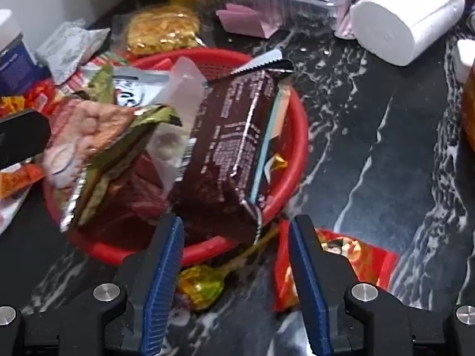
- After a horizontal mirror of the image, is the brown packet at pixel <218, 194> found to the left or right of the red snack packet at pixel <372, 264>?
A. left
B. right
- B.
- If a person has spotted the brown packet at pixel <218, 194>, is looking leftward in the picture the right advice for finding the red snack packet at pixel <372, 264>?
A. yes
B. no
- B.
